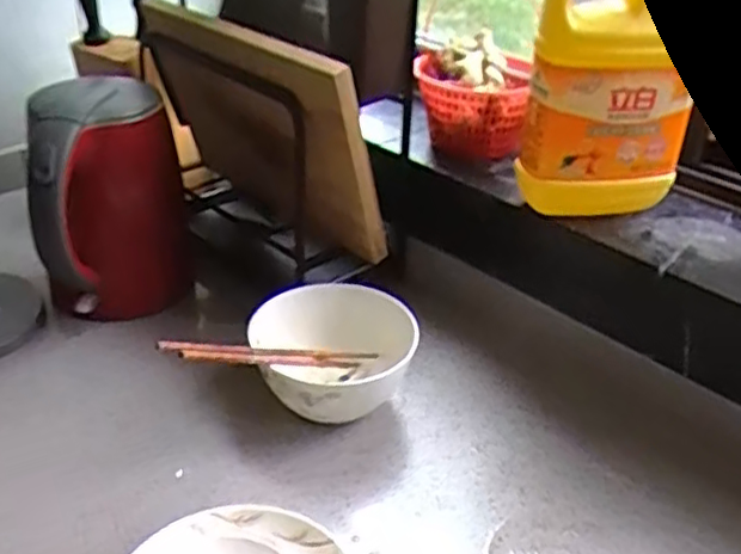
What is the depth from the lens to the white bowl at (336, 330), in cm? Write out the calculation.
Edge pixels: (247, 340), (420, 340)
Real size across the view ≈ 16.5 cm
Apparent size = 420 − 247 = 173 px
Focal length ≈ 780 px
Depth = focal length × real size ÷ apparent size = 780 × 16.5 ÷ 173 = 74.4 cm
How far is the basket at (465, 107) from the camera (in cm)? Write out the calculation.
Edge pixels: (413, 69), (531, 69)
Real size across the view ≈ 13.9 cm
Apparent size = 531 − 413 = 118 px
Depth = focal length × real size ÷ apparent size = 780 × 13.9 ÷ 118 = 91.9 cm
